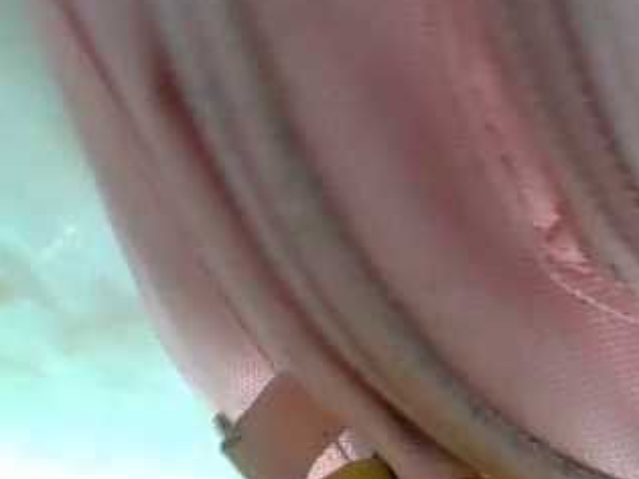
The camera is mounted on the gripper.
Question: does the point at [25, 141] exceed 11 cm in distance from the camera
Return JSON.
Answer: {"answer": true}

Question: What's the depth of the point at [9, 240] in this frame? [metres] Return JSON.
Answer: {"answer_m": 0.169}

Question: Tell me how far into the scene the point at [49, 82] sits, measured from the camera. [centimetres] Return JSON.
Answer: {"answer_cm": 16.4}

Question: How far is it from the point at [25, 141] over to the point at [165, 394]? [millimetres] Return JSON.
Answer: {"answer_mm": 65}

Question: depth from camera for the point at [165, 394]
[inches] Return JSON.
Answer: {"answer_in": 7.5}

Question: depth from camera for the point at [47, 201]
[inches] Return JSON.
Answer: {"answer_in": 6.7}

